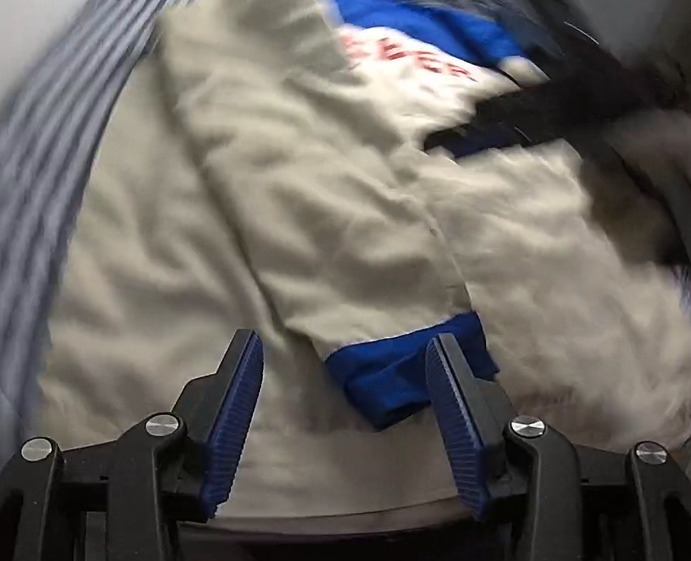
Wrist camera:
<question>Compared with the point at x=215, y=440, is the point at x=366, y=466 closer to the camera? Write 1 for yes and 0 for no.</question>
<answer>0</answer>
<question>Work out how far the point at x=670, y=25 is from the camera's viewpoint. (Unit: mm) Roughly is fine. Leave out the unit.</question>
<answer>1635</answer>
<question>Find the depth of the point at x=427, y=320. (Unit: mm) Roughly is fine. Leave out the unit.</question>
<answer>290</answer>
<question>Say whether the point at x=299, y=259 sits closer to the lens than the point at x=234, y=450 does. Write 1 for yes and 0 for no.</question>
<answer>0</answer>
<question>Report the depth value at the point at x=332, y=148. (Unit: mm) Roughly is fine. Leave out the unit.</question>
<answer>347</answer>
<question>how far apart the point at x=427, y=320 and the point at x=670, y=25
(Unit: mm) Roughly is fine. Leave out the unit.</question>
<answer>2689</answer>
